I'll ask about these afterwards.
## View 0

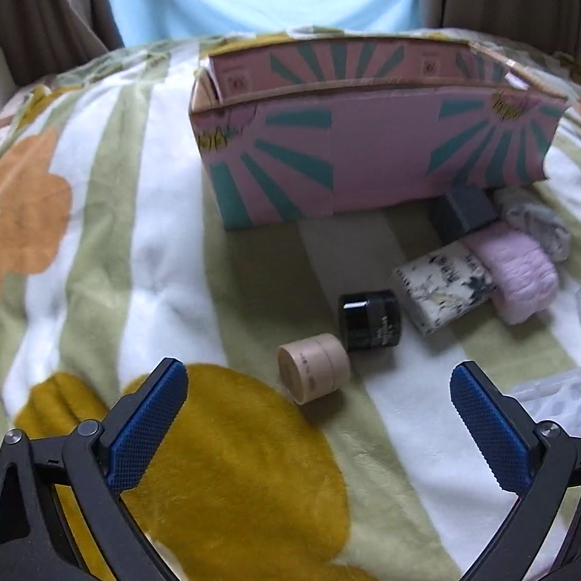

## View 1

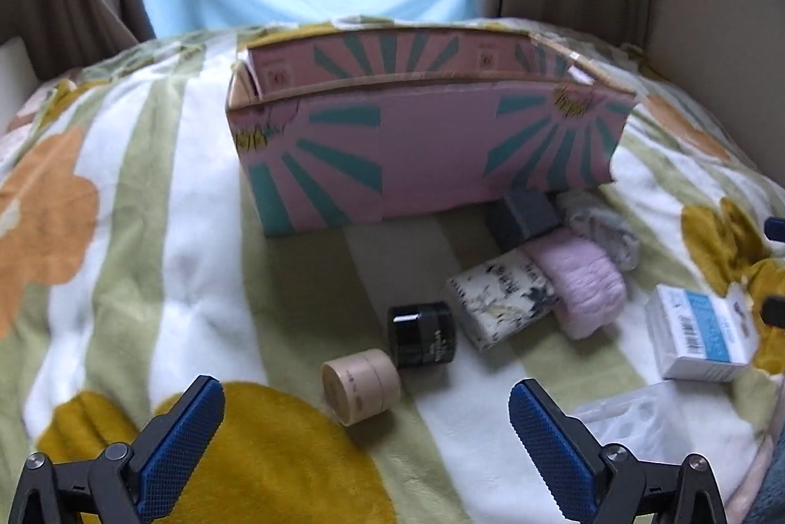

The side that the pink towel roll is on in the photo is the right.
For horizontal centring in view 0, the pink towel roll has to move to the left.
